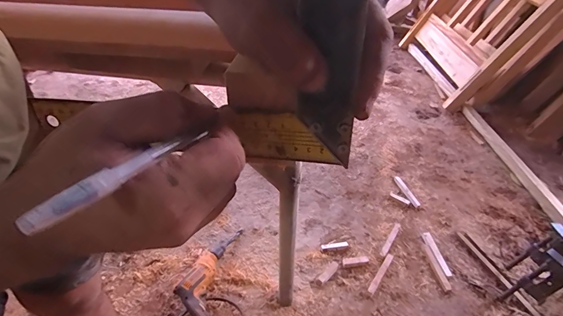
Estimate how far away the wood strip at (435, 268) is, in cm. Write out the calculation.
Opposite edges: (422, 245), (449, 292)
Physical size ≈ 19.8 cm
Apparent size = √((449 - 422)² + (292 - 245)²) = 54 px
Focal length ≈ 340 px
Depth = focal length × physical size / apparent size = 340 × 19.8 / 54 = 124.7 cm
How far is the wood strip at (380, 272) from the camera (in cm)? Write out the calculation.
Opposite edges: (390, 254), (369, 293)
Physical size ≈ 15.8 cm
Apparent size = √((390 - 369)² + (293 - 254)²) = 44 px
Depth = focal length × physical size / apparent size = 340 × 15.8 / 44 = 122.1 cm
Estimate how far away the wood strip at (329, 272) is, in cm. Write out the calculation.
Opposite edges: (337, 262), (319, 282)
Physical size ≈ 9.9 cm
Apparent size = √((337 - 319)² + (282 - 262)²) = 27 px
Depth = focal length × physical size / apparent size = 340 × 9.9 / 27 = 124.7 cm
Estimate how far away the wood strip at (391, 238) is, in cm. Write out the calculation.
Opposite edges: (399, 223), (381, 257)
Physical size ≈ 14.8 cm
Apparent size = √((399 - 381)² + (257 - 223)²) = 38 px
Depth = focal length × physical size / apparent size = 340 × 14.8 / 38 = 132.4 cm
